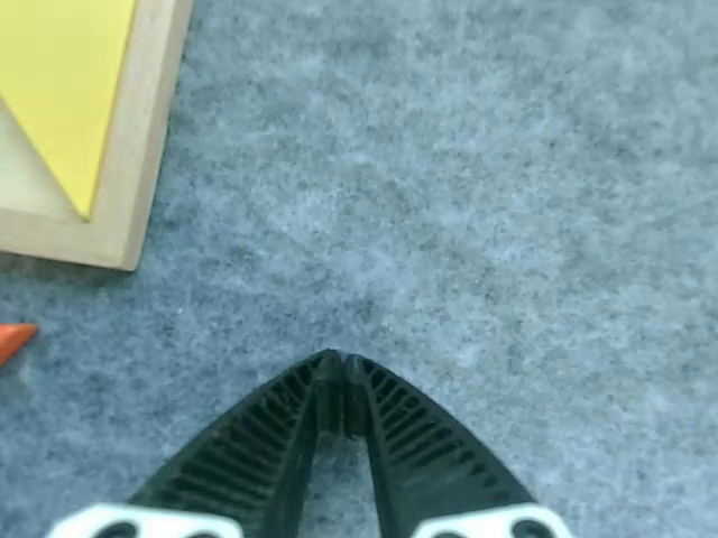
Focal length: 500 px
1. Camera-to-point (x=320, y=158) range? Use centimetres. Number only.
12.5
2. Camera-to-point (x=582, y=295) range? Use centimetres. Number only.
12.2
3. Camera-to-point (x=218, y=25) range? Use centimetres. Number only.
12.8
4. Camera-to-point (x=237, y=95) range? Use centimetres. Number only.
12.6
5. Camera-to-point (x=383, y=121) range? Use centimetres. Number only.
12.6
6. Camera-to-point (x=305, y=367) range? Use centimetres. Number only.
11.1
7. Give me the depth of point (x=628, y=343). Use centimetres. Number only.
12.1
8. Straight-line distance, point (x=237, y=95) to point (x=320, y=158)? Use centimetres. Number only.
2.6
